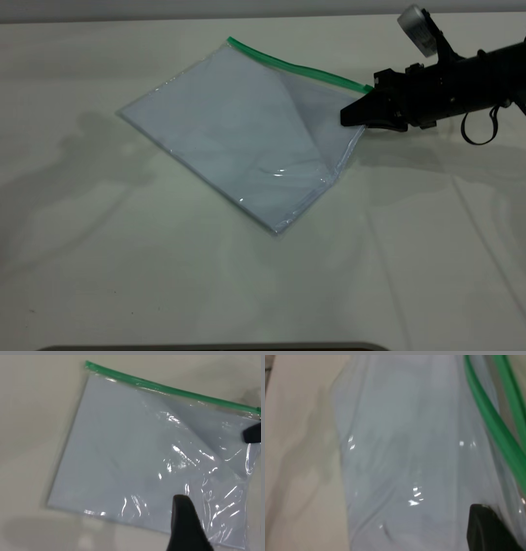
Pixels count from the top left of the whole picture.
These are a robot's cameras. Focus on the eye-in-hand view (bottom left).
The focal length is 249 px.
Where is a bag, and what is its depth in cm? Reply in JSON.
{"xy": [135, 453], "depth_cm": 38.9}
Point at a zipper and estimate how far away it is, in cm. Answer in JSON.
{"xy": [163, 387], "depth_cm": 42.1}
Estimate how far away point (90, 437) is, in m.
0.379
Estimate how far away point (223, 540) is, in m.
0.385
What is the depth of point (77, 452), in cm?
36.9
